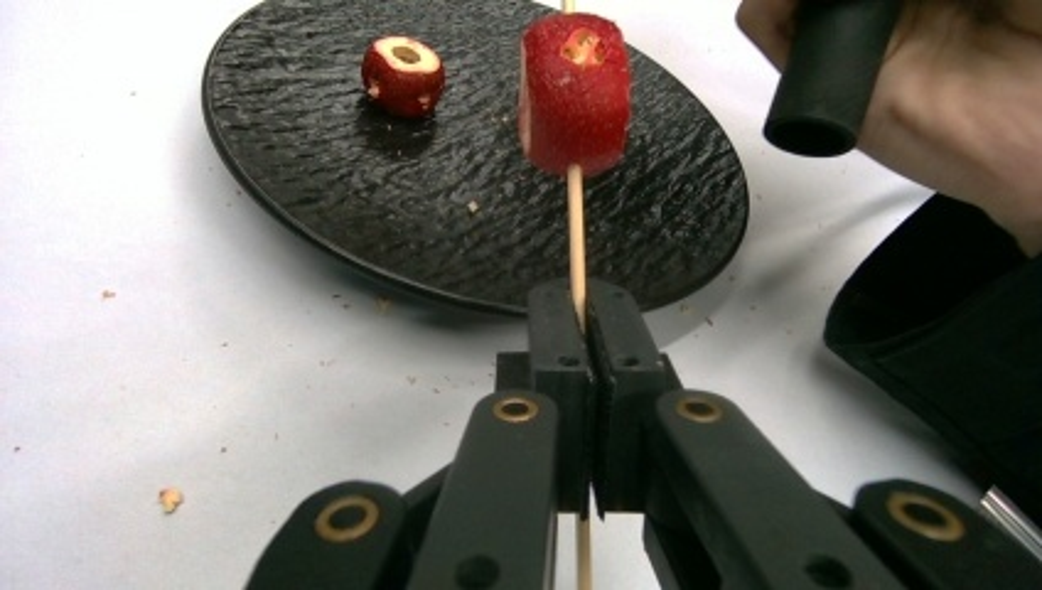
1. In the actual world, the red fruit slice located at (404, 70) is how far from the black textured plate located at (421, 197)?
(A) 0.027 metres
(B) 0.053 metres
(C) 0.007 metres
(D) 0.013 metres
(B) 0.053 metres
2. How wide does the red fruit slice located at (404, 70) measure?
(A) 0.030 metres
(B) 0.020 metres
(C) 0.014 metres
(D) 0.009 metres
(A) 0.030 metres
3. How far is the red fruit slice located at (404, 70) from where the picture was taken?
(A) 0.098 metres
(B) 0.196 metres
(B) 0.196 metres
